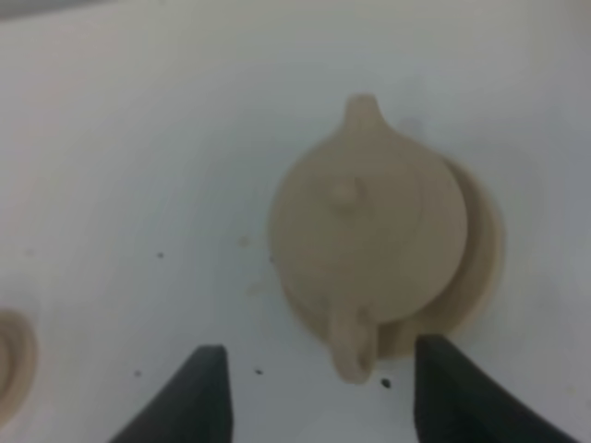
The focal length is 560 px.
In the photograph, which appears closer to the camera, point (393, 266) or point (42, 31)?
point (393, 266)

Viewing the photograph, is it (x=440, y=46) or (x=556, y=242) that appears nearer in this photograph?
(x=556, y=242)

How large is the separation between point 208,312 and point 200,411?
0.229 metres

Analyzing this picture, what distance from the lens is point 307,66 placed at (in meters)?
0.362

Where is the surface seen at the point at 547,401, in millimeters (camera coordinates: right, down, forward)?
(105, 76, 240)

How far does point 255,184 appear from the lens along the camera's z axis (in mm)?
337

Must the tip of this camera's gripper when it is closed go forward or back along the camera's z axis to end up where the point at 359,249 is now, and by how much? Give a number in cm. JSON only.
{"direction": "forward", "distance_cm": 12.8}

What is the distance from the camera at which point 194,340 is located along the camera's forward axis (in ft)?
1.023

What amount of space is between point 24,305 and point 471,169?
0.287m

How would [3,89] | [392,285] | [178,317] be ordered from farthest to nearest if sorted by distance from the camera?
[3,89] > [178,317] > [392,285]

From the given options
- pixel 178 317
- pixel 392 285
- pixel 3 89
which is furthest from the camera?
pixel 3 89

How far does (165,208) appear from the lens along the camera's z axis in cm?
35.5

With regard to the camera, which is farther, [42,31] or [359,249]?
[42,31]

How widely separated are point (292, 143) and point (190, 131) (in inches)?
3.00

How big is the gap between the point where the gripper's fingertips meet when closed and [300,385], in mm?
168

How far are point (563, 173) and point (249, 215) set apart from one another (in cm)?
16.7

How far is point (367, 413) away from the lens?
26.4cm

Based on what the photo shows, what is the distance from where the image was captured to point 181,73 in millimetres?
400

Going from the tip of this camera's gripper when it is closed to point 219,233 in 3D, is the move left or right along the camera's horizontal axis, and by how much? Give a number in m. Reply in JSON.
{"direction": "left", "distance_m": 0.049}

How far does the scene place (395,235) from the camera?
249mm

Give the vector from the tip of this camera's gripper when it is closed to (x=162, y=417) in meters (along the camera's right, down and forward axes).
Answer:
(-0.023, 0.000, -0.032)

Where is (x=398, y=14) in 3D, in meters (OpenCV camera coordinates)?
(0.063, -0.129, 0.353)

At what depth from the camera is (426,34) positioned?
1.112ft

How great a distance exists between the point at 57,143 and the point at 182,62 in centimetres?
11.0

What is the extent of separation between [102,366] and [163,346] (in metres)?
0.042

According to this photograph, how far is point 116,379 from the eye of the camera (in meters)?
0.321

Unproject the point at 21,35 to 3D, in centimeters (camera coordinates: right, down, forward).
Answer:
(-23.5, -15.9, 48.4)
